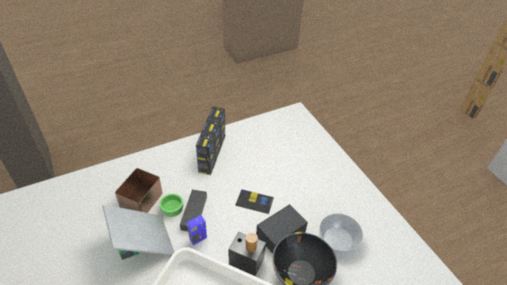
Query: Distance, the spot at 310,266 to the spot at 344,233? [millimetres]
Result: 121 mm
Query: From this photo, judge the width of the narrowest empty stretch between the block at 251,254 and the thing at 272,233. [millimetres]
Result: 21 mm
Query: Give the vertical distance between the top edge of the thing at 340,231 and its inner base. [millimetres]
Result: 34 mm
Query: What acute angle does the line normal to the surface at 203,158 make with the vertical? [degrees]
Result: 90°
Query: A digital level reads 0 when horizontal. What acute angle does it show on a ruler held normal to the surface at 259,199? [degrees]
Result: 90°
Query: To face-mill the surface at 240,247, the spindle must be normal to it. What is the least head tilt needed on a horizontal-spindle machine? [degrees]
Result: 90°
